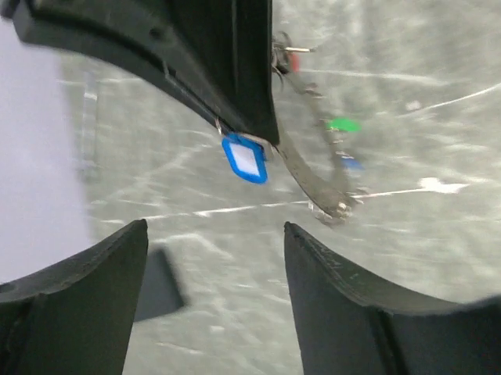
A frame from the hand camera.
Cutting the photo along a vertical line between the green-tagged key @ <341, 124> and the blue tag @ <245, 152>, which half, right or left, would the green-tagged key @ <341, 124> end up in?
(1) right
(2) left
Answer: 1
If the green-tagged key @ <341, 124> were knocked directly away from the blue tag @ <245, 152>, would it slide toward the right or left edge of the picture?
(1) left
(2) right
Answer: 2
